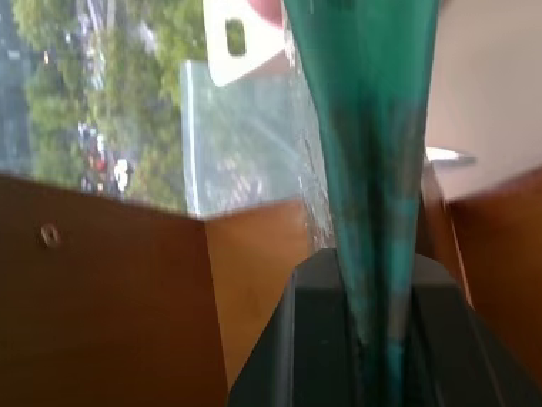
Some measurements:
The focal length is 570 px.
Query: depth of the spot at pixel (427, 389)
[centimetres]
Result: 6.2cm
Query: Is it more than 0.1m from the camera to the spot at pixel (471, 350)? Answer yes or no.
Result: No
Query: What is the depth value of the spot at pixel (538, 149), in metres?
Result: 0.318m
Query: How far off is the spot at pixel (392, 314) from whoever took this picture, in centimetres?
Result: 6.9cm
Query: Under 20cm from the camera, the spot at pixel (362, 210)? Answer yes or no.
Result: Yes
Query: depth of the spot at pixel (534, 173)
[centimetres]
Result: 31.0cm
